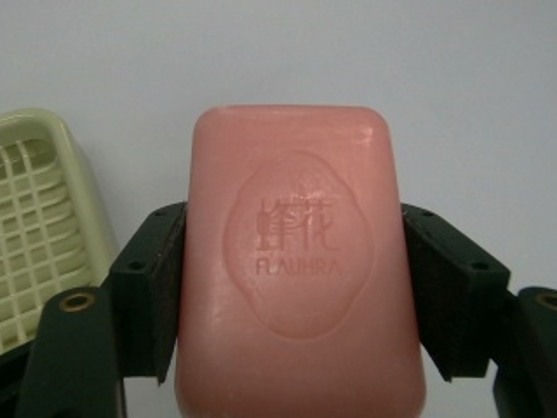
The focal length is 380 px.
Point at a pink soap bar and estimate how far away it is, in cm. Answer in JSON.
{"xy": [298, 347], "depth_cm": 7.3}
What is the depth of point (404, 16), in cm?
28.2
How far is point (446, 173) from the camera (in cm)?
21.7
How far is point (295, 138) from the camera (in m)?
0.087
